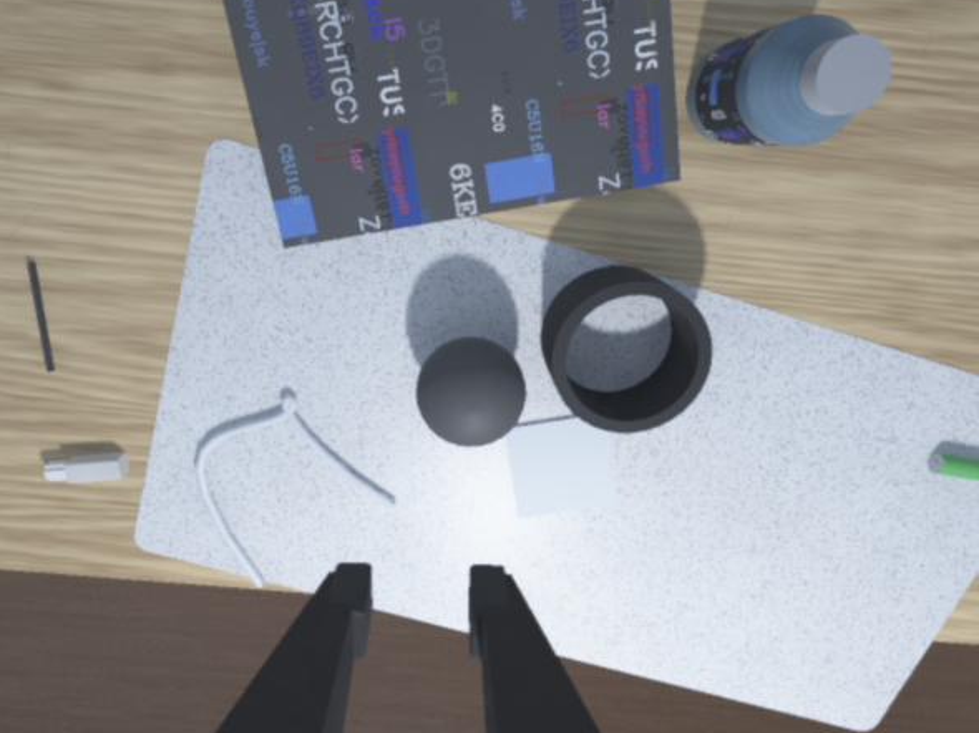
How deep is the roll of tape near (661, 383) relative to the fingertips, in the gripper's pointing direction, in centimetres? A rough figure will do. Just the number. 26
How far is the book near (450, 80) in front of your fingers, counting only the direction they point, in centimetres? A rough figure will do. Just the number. 27
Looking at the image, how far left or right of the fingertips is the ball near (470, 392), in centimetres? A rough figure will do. right 2
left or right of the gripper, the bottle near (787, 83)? right
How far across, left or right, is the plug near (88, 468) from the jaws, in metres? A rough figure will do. left 0.23
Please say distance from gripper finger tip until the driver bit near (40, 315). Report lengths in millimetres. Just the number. 371
